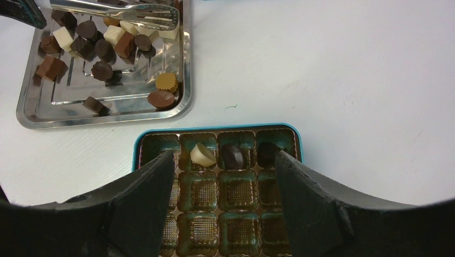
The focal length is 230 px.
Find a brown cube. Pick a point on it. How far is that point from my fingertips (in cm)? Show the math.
Where the fingertips would meet: at (223, 155), depth ≈ 15.0 cm
Brown cube: at (52, 66), depth ≈ 35.1 cm
Ahead = object depth - fingertip depth = 35.1 - 15.0 = 20.1 cm
Right of the fingertips ≈ -26.4 cm
Down from the fingertips ≈ -11.3 cm
Distance = √(ahead² + right² + down²) = √(20.1² + (-26.4)² + (-11.3)²) = 35.1 cm
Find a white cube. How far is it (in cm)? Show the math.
Location: (114, 32)
Edges: (108, 42), (118, 27)
Span in pixels = √((118 - 108)² + (42 - 27)²) = 18 px
Real span ≈ 2.8 cm
Distance from the camera = focal length × real span / span in pixels = 230 × 2.8 / 18 = 35.8 cm
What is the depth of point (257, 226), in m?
0.267
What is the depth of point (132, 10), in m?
0.305
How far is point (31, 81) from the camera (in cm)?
35.1
